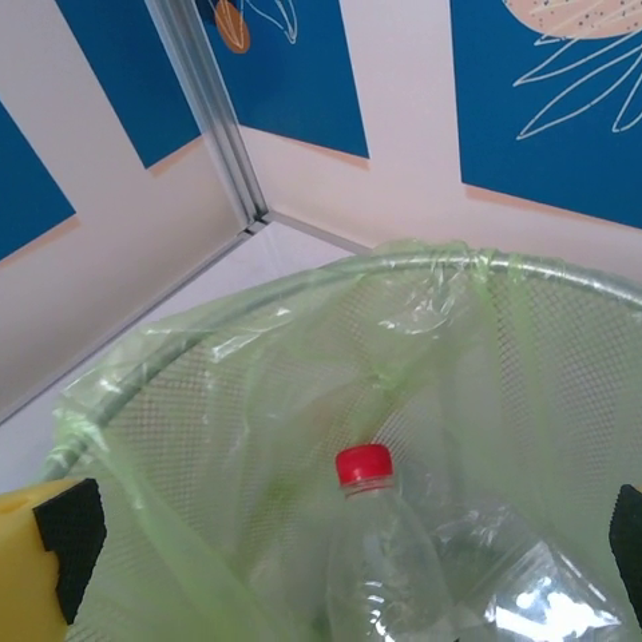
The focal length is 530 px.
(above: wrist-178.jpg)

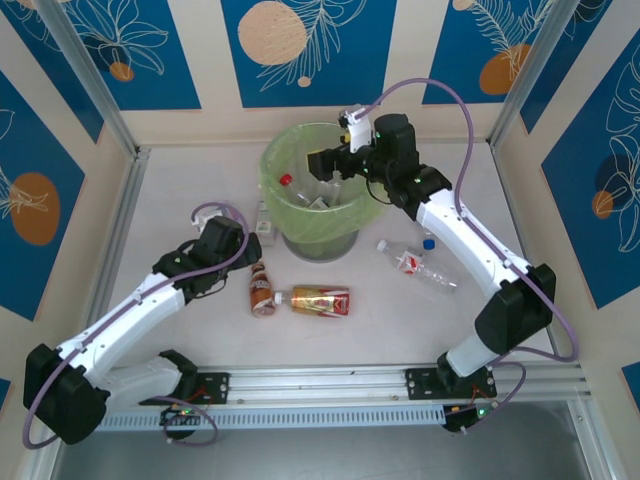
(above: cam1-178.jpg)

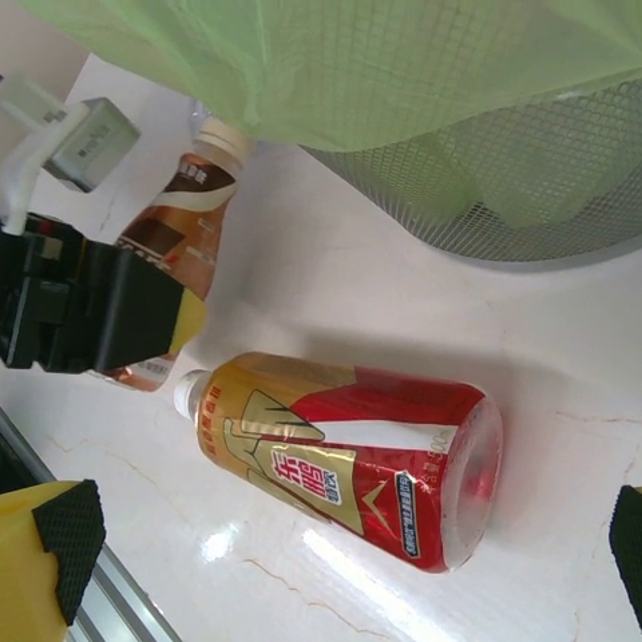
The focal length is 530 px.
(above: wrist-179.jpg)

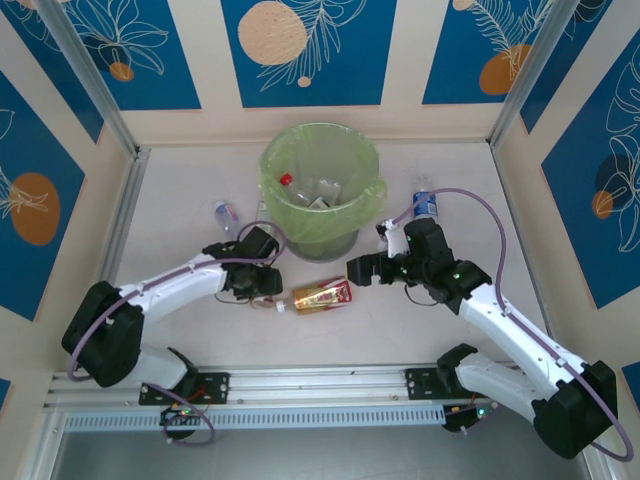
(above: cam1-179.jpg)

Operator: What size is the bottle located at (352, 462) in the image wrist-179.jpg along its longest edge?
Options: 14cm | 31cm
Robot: 14cm
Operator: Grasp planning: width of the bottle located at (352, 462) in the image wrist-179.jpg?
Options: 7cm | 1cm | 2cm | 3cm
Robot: 7cm
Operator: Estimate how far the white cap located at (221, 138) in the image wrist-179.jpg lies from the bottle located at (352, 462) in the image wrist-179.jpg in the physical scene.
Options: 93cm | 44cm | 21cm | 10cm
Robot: 21cm
